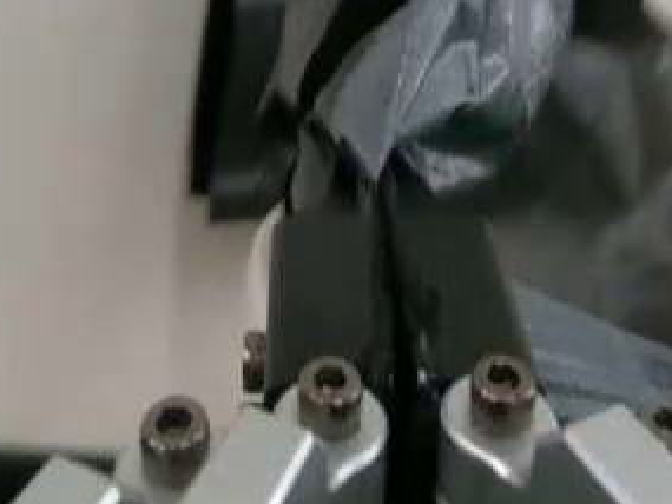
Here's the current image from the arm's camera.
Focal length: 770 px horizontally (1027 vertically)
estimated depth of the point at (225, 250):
524 mm
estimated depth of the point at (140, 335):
515 mm
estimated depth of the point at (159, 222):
498 mm
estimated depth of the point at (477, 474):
86 mm
